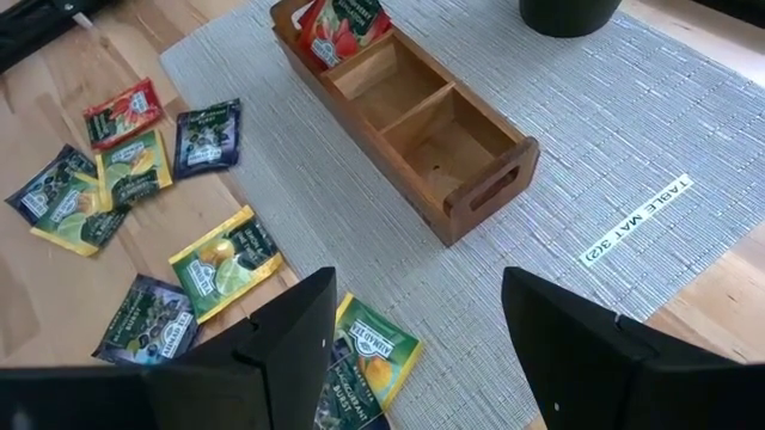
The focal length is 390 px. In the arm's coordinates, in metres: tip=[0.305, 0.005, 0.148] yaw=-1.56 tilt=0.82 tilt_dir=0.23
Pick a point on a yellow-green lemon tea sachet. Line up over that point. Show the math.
Yellow-green lemon tea sachet: pixel (232, 258)
Where the gripper would land: (463, 345)
Gap right in the image ≈ -0.171 m
Gap up in the image ≈ 0.066 m
Image right, in the arm's axes = (cos(yaw), sin(yaw)) = (cos(-1.56), sin(-1.56)) = (0.011, -1.000)
Image up, in the arm's axes = (-sin(yaw), cos(yaw)) = (1.000, 0.011)
Move = gap right · image right + gap up · image up = -0.171 · (0.011, -1.000) + 0.066 · (1.000, 0.011) = (0.064, 0.172) m
Goal = tip + move = (0.305, 0.005) + (0.064, 0.172) = (0.369, 0.177) m
Length of the move = √(0.064² + 0.172²) = 0.184 m
Lined up before moving (within 0.02 m)? 0.184 ≥ 0.02, so no
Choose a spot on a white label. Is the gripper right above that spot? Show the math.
White label: pixel (681, 184)
Where the gripper would land: (463, 345)
Gap right in the image ≈ 0.158 m
Gap up in the image ≈ 0.103 m
Image right, in the arm's axes = (cos(yaw), sin(yaw)) = (cos(-1.56), sin(-1.56)) = (0.011, -1.000)
Image up, in the arm's axes = (-sin(yaw), cos(yaw)) = (1.000, 0.011)
Move = gap right · image right + gap up · image up = 0.158 · (0.011, -1.000) + 0.103 · (1.000, 0.011) = (0.105, -0.157) m
Goal = tip + move = (0.305, 0.005) + (0.105, -0.157) = (0.410, -0.152) m
Length of the move = √(0.105² + (-0.157)²) = 0.189 m
Lined up (within 0.02 m)? 0.189 ≥ 0.02, so no
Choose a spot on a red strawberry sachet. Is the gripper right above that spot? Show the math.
Red strawberry sachet: pixel (121, 117)
Where the gripper would land: (463, 345)
Gap right in the image ≈ -0.324 m
Gap up in the image ≈ 0.224 m
Image right, in the arm's axes = (cos(yaw), sin(yaw)) = (cos(-1.56), sin(-1.56)) = (0.011, -1.000)
Image up, in the arm's axes = (-sin(yaw), cos(yaw)) = (1.000, 0.011)
Move = gap right · image right + gap up · image up = -0.324 · (0.011, -1.000) + 0.224 · (1.000, 0.011) = (0.220, 0.326) m
Goal = tip + move = (0.305, 0.005) + (0.220, 0.326) = (0.525, 0.331) m
Length of the move = √(0.220² + 0.326²) = 0.393 m
Lined up (within 0.02 m)? 0.393 ≥ 0.02, so no
